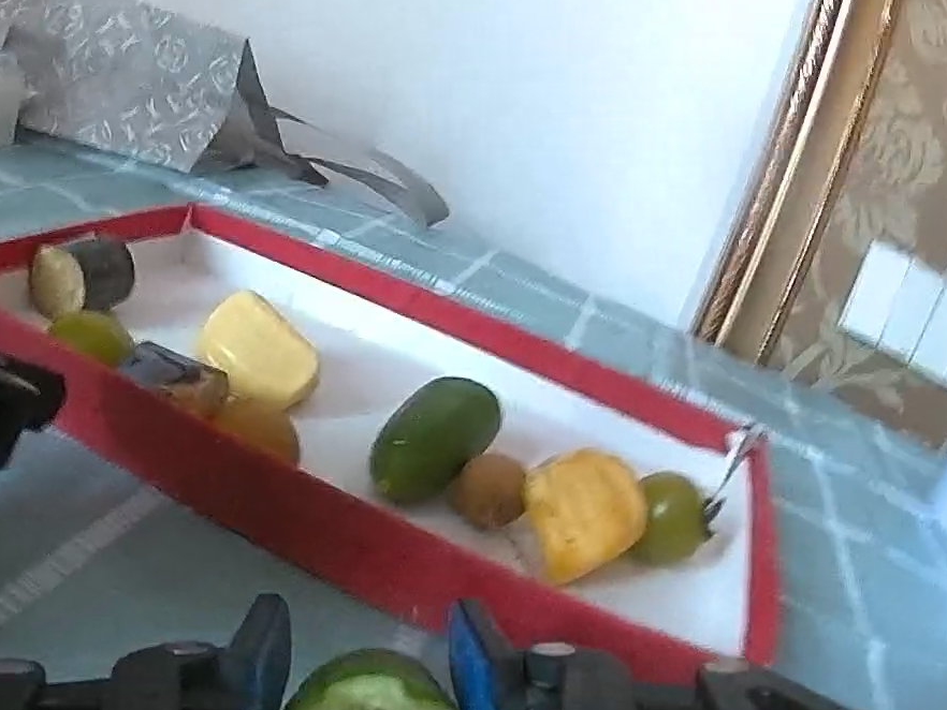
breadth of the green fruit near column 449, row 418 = 3.1 cm
